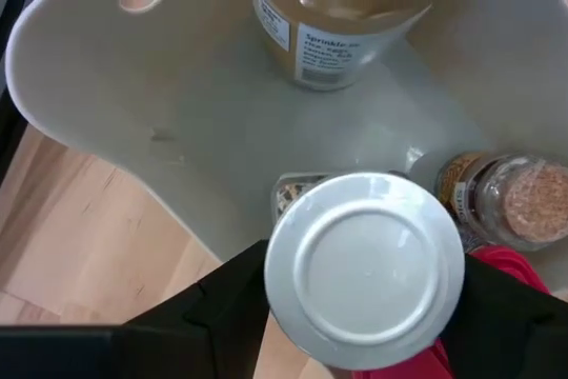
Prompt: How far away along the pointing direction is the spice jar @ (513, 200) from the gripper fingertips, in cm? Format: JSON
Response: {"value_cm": 1.8}

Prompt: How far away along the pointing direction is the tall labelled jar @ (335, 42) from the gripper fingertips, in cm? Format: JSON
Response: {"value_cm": 1.3}

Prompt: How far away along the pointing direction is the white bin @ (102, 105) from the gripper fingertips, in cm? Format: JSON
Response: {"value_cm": 2.2}

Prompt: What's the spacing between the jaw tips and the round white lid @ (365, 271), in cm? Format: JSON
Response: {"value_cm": 3.9}

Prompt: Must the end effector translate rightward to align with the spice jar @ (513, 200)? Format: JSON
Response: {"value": true}

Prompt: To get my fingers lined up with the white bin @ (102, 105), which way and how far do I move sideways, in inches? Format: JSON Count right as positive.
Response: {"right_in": -3.3}

